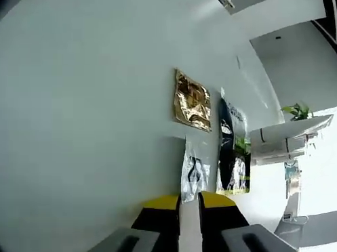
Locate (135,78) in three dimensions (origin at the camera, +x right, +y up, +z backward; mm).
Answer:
(-29, 40, -115)

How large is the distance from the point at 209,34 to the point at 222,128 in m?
0.209

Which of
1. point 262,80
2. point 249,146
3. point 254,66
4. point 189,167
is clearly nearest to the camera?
point 189,167

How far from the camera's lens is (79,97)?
0.082 m

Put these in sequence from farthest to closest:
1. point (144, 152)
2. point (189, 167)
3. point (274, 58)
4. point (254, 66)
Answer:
point (274, 58) > point (254, 66) > point (189, 167) > point (144, 152)

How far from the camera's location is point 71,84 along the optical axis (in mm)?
79

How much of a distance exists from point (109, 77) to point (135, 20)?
8.4cm

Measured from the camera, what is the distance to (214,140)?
0.172 meters

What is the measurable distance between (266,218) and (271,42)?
139.32 inches

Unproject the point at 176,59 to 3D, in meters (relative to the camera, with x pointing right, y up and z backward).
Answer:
(0.008, 0.079, -0.157)

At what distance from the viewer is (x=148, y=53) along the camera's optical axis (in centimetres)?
13.0

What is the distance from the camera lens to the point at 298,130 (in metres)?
0.167

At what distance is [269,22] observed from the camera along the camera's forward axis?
1.553 meters

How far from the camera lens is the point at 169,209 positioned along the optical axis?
0.267 feet

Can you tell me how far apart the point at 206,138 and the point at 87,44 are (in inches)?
6.14

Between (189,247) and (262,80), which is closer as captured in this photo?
(189,247)

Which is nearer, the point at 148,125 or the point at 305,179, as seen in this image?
the point at 148,125

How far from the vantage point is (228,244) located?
0.040 meters

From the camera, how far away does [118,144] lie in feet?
0.314

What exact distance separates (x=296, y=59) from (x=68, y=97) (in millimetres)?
3353

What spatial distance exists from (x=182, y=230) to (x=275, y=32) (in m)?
3.923

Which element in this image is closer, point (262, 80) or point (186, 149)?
point (186, 149)

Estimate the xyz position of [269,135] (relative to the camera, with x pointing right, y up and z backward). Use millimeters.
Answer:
(178, -17, -206)
